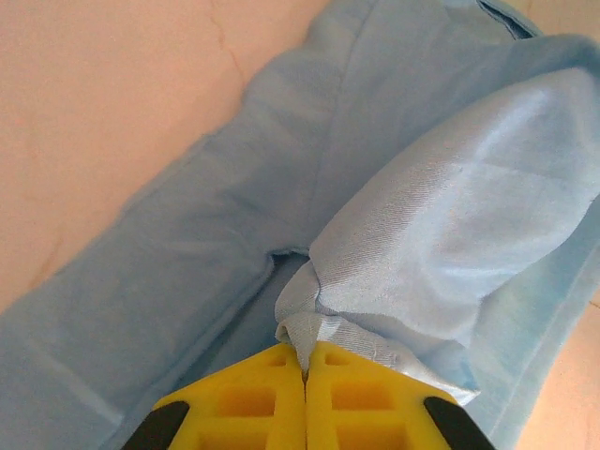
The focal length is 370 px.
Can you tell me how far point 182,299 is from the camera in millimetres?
178

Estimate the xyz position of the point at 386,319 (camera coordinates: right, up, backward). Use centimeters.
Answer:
(3.0, -3.3, -12.9)

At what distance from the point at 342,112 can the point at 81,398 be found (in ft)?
0.64

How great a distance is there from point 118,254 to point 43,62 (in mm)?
119

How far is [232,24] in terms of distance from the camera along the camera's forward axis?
23.4 cm

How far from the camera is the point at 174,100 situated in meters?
0.21

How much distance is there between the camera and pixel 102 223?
19.3 centimetres

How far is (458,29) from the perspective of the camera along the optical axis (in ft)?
0.81

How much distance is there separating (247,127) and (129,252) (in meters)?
0.09

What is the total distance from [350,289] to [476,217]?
7.7 cm

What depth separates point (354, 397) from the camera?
0.07m

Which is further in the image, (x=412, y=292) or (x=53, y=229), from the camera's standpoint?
(x=53, y=229)

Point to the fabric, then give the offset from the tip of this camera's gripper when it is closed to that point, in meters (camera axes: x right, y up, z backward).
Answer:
(375, 328), offset (0.024, -0.001, -0.034)

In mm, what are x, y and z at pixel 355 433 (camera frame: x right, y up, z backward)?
(9, -34, -59)

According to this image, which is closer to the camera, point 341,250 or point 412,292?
point 341,250

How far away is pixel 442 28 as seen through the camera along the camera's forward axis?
244 mm

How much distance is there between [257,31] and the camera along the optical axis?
238mm

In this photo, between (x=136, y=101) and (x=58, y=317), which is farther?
(x=136, y=101)
